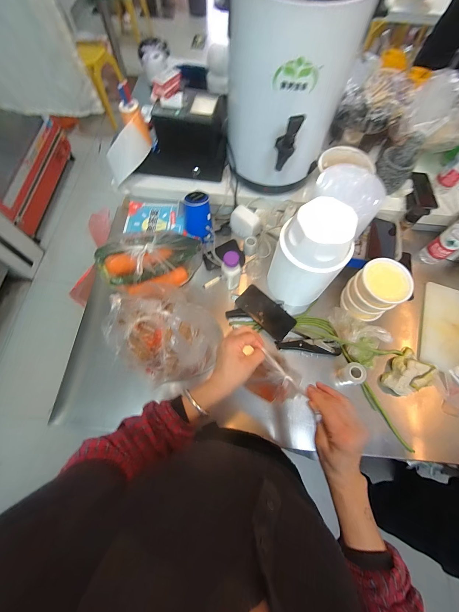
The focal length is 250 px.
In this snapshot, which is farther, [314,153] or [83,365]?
[83,365]

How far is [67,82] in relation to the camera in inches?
27.60

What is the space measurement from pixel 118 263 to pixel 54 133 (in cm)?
192.7

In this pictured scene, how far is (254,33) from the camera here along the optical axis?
48.3 cm

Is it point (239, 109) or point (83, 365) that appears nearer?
point (239, 109)

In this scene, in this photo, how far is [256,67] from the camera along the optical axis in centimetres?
52.8

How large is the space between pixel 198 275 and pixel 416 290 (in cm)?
68.2

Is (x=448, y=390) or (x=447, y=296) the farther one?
(x=447, y=296)

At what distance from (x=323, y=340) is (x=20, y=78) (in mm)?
1123

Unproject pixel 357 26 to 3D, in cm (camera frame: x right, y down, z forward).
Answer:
(24.0, -52.2, 46.9)

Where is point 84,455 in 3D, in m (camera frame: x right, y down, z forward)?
(-0.196, 0.202, 0.339)

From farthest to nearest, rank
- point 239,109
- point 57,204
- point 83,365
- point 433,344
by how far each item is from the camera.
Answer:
point 57,204 → point 83,365 → point 433,344 → point 239,109

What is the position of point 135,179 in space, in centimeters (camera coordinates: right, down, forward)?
(-30.0, -40.4, 79.8)

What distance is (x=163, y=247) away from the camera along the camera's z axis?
2.289ft

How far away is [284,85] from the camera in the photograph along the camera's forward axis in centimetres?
51.0

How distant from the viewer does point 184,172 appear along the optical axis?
0.79 m

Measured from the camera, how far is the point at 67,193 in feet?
6.41

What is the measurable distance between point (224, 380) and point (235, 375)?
2.1 centimetres

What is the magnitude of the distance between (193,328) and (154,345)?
0.10m

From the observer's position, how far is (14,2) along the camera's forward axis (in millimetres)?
573

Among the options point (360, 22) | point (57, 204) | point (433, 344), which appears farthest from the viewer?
point (57, 204)

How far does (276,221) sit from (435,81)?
0.54 meters

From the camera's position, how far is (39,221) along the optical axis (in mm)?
1810
